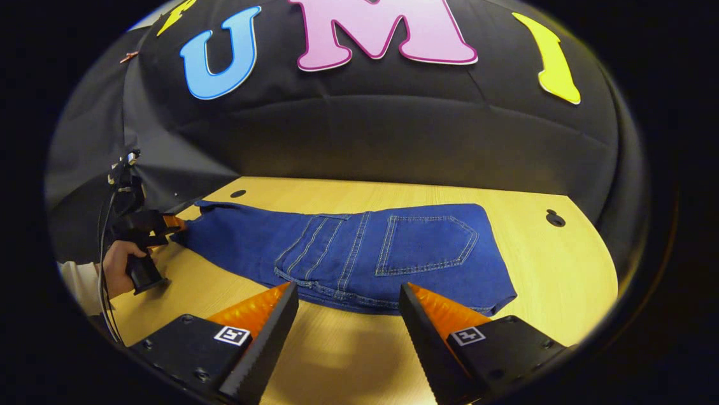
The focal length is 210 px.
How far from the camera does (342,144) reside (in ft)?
1.489

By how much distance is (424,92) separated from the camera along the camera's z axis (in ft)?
1.047

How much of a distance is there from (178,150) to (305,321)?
2.821 feet

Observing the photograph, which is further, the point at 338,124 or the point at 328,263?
the point at 338,124

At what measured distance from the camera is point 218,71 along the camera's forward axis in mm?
328

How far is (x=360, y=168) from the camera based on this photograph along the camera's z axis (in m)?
0.497

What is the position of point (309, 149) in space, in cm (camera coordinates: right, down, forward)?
(-12.5, -15.3, 49.0)

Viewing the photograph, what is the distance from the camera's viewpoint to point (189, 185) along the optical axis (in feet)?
2.069

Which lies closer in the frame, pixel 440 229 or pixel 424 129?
pixel 440 229

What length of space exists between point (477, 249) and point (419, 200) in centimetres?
22.6

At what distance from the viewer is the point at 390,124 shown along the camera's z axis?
1.269 feet

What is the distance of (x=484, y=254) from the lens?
20.4 centimetres

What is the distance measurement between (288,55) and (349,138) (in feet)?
0.871

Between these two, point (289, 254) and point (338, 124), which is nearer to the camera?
point (289, 254)

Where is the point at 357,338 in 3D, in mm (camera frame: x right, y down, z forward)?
(2, 161, 169)

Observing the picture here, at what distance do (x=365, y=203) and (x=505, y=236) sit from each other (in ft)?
0.970

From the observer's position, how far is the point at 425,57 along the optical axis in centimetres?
26.9
